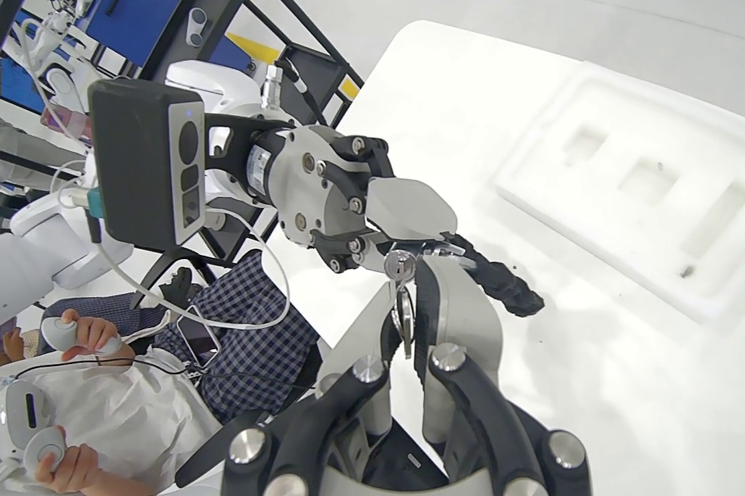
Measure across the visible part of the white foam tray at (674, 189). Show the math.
Physical size ≈ 22.9 cm
Edges: (607, 262), (708, 104)
Size in the image = √((708 - 607)² + (262 - 104)²) = 188 px
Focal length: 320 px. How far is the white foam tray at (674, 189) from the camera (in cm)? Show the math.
Distance = focal length × physical size / size in the image = 320 × 22.9 / 188 = 39.0 cm
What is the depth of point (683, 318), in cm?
35.9
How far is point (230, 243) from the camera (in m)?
1.103
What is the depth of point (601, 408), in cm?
38.0
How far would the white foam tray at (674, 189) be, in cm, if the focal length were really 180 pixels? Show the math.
Distance = focal length × physical size / size in the image = 180 × 22.9 / 188 = 21.9 cm
